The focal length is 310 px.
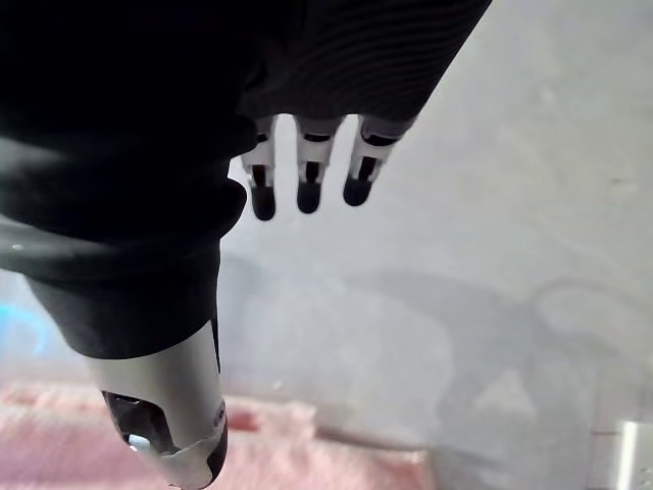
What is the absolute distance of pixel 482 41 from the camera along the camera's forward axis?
0.303m

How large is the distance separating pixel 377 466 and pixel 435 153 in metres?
0.275

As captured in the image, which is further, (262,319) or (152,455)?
(262,319)

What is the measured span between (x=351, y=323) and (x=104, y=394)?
0.224 metres

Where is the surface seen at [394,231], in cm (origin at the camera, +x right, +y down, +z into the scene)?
(7.0, -2.2, 28.4)

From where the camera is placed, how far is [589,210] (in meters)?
0.313

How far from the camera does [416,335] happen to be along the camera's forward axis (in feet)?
0.930

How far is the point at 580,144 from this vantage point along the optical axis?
315mm

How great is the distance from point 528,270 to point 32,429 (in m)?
0.415

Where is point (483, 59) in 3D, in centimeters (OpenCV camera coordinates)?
(16.1, -19.2, 30.3)

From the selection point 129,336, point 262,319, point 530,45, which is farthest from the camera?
point 530,45

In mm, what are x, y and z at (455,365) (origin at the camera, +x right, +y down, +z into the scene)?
(128, 104, 288)

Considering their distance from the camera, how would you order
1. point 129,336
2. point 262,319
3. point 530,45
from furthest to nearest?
point 530,45, point 262,319, point 129,336

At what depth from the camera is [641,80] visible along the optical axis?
0.330 meters

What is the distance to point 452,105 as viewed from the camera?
0.972ft

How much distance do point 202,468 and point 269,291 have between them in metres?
0.177

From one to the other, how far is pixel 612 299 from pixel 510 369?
0.442 feet

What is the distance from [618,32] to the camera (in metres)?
0.328

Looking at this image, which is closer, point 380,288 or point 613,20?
point 380,288

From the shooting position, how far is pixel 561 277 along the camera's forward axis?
306mm

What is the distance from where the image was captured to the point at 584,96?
318 mm

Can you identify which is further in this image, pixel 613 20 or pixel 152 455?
pixel 613 20

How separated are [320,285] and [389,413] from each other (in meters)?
0.132
